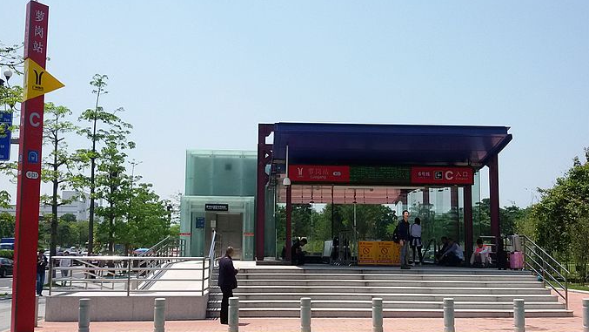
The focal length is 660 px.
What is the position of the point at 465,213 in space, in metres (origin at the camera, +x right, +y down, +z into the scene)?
(6.33, 1.77, 24.30)

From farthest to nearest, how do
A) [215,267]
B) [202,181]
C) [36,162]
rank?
[202,181], [215,267], [36,162]

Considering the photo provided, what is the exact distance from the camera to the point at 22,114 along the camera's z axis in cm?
1419

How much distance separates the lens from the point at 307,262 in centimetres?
2498

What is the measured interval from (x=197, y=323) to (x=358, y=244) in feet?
29.7

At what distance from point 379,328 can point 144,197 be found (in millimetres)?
31960

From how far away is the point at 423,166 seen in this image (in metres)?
24.5

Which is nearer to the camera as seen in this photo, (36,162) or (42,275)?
(36,162)

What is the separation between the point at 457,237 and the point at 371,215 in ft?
10.9

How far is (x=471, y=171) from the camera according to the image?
79.2 ft

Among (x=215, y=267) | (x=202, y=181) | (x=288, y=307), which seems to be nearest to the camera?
(x=288, y=307)

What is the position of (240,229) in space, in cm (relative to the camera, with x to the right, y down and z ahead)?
(-287, 339, 3507)

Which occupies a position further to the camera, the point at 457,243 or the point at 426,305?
the point at 457,243

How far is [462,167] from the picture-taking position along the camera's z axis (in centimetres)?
2422

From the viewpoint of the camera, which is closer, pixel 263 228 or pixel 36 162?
pixel 36 162

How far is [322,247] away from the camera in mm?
25592

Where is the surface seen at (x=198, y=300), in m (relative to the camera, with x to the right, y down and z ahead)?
(-2.39, 3.34, 16.39)

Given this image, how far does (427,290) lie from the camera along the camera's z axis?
60.6 ft

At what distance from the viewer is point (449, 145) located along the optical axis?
71.9 feet

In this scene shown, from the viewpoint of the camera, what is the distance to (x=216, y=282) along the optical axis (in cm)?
1911

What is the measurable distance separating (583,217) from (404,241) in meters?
16.8

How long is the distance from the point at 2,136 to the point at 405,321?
59.7 feet

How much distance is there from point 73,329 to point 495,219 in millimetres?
14528
